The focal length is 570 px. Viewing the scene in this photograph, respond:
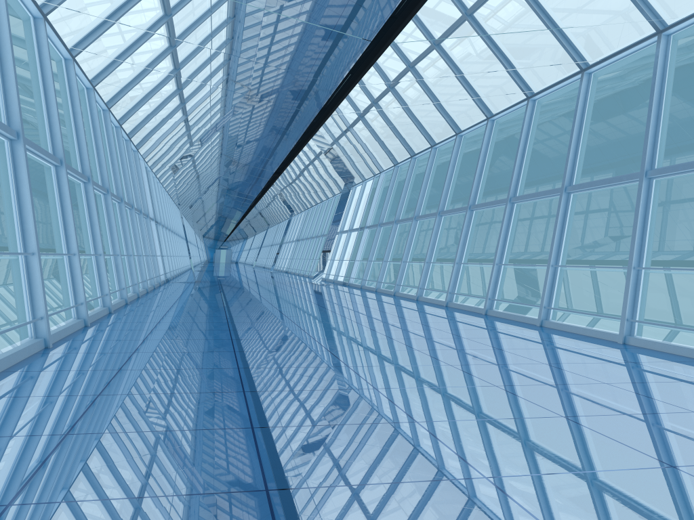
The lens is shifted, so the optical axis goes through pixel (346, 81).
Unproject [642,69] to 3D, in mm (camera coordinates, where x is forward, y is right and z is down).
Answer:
(46488, 23967, -970)

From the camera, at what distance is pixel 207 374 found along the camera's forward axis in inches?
190

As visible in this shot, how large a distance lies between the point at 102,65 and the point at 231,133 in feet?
13.1

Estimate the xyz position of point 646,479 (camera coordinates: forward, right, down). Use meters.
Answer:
(2.69, 1.41, 1.87)

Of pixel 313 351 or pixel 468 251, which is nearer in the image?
pixel 313 351

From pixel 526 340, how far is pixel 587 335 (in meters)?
1.25

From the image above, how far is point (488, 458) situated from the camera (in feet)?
9.61

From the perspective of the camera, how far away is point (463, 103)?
12043 mm

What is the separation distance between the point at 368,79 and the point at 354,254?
32.9 meters

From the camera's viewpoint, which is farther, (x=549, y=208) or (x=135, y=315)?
(x=549, y=208)

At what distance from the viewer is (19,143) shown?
6514 millimetres

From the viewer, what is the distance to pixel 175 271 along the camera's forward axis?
21.6 meters

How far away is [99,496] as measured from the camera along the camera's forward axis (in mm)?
2351

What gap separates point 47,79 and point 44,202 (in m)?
13.8

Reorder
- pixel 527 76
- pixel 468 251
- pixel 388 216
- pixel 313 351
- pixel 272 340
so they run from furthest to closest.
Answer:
pixel 388 216 → pixel 468 251 → pixel 527 76 → pixel 272 340 → pixel 313 351

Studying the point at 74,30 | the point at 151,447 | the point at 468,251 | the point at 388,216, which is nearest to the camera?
the point at 151,447

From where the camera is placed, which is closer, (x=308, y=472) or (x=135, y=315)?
(x=308, y=472)

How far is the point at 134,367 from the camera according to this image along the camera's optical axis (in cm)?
507

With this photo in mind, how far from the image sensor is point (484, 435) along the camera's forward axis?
331cm

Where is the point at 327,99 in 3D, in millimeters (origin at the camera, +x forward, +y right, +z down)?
(9795, -330, 305)

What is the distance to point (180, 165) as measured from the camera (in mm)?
21398

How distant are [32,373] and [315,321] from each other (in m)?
5.06

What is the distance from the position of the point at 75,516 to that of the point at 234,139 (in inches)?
502
